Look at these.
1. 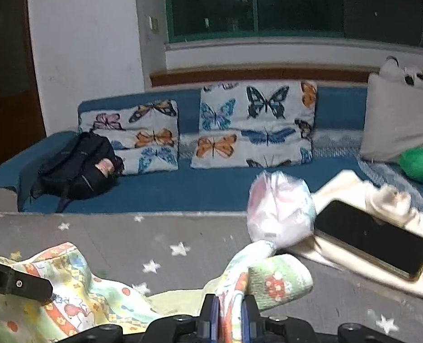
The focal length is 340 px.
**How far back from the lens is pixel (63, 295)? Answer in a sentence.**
From the lens, pixel (63, 295) is about 0.24 m away.

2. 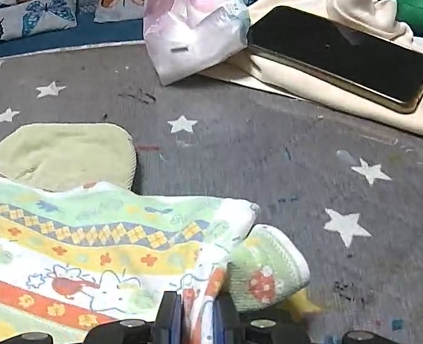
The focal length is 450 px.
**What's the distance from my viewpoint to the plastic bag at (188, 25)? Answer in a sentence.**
The depth at the plastic bag at (188, 25) is 0.36 m.

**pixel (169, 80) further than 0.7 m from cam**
no

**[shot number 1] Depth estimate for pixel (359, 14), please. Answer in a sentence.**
The distance from the camera to pixel (359, 14) is 2.29 m.

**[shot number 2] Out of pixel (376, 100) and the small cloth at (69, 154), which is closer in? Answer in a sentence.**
For pixel (376, 100) versus the small cloth at (69, 154), closer to the camera is the small cloth at (69, 154).

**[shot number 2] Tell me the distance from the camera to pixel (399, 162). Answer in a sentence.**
As far as I can tell, pixel (399, 162) is 0.29 m from the camera.

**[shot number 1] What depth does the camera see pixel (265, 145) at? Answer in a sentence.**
The camera is separated from pixel (265, 145) by 1.71 m.

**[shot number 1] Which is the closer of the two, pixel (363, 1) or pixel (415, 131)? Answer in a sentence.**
Between pixel (363, 1) and pixel (415, 131), the one that comes first in depth is pixel (415, 131).

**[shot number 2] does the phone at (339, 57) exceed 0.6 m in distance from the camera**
no

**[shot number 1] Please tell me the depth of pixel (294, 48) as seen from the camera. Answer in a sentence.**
The z-distance from the camera to pixel (294, 48) is 2.31 m.

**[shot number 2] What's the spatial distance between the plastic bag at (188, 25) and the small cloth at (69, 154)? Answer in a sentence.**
The small cloth at (69, 154) lies at a distance from the plastic bag at (188, 25) of about 0.15 m.

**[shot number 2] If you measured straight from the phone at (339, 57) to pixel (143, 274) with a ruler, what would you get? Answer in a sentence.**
The distance of the phone at (339, 57) from pixel (143, 274) is about 0.27 m.

